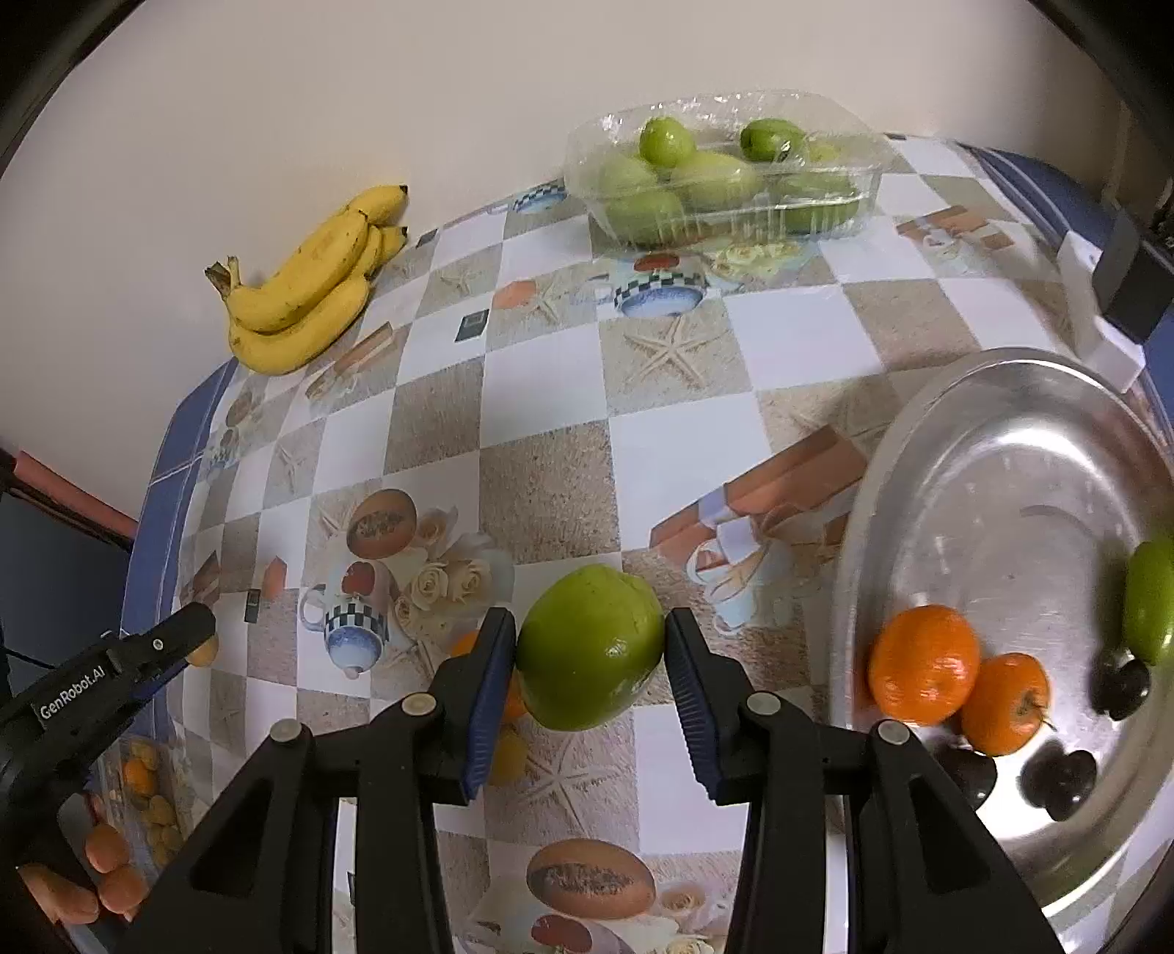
<question>Tell me if the large green fruit located at x=593, y=634 is wider than 1.4 centimetres. True or false?</question>
<answer>True.</answer>
